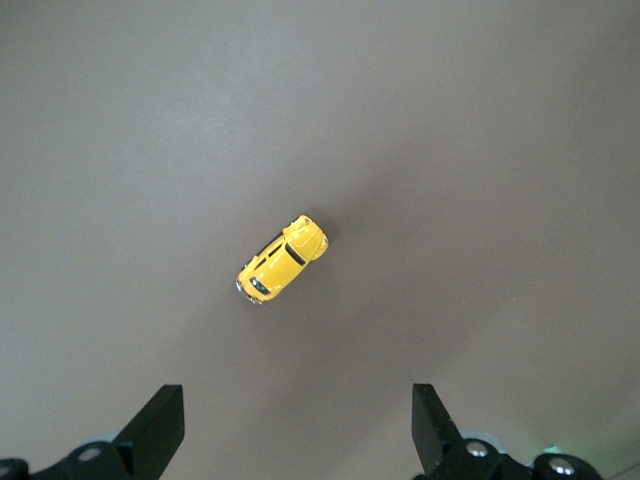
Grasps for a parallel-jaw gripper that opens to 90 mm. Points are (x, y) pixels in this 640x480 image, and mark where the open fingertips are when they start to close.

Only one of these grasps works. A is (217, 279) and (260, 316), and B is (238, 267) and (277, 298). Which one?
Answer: B

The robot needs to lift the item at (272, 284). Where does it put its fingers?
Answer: [[260, 239], [300, 280]]

